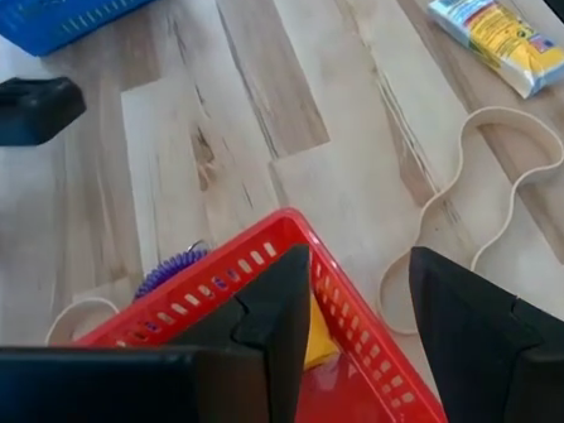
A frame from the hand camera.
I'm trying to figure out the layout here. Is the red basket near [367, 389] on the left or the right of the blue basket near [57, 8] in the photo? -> Right.
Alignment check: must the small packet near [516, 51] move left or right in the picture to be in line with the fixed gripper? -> Left.
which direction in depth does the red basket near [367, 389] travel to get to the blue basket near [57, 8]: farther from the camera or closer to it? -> Farther.
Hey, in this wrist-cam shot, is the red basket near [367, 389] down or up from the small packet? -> Down.
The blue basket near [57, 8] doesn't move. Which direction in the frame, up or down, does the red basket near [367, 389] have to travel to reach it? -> Up.
